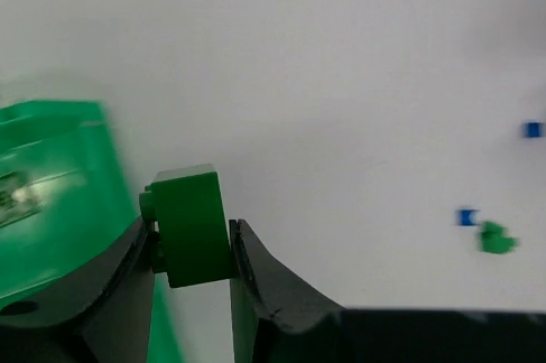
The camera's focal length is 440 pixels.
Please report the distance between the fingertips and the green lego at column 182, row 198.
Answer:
About 2.3 cm
